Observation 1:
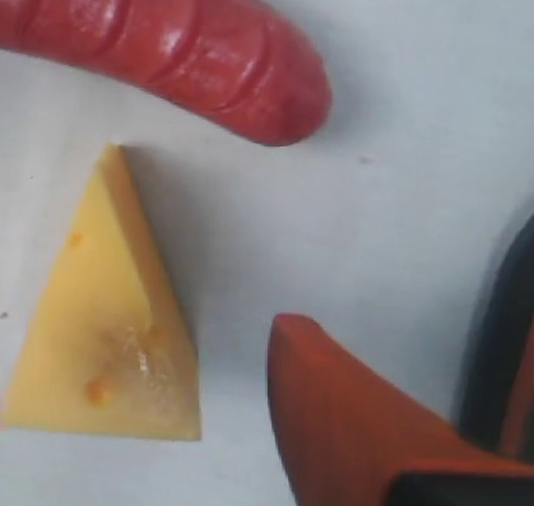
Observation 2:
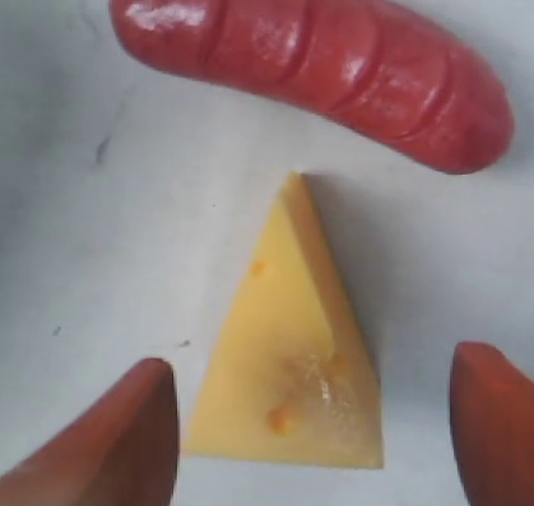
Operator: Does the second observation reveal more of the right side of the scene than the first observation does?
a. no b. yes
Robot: a
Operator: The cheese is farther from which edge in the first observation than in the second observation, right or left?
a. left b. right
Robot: b
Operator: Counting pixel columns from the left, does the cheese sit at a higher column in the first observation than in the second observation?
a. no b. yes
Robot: a
